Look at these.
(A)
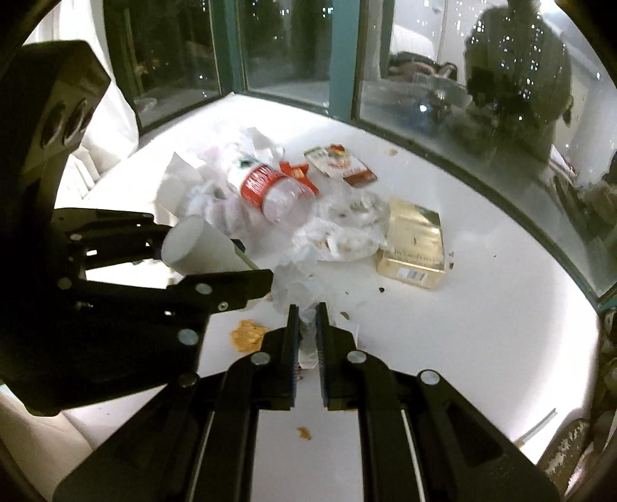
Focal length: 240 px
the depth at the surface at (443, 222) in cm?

31.9

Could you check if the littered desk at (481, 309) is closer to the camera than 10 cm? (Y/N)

N

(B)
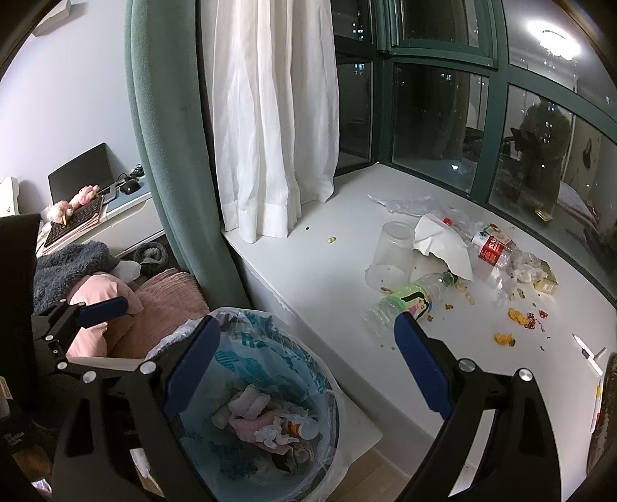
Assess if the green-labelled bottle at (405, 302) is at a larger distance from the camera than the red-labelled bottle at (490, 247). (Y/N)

N

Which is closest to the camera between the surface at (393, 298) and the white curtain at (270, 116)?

surface at (393, 298)

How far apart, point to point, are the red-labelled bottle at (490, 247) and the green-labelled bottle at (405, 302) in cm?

33.2

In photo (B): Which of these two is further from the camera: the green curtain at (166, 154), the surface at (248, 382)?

green curtain at (166, 154)

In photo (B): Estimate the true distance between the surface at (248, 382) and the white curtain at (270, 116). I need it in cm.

49.8

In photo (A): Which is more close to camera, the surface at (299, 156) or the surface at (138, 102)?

surface at (299, 156)

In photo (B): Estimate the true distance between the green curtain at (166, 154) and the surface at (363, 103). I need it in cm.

79.2

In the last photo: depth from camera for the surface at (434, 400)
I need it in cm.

6.6

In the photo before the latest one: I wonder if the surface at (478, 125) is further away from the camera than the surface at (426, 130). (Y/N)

N

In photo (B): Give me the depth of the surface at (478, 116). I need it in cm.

55.4

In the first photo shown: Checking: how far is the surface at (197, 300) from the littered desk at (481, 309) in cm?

31.2

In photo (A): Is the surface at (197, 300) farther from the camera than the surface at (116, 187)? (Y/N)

N

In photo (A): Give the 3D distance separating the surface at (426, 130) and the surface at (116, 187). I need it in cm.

70.1

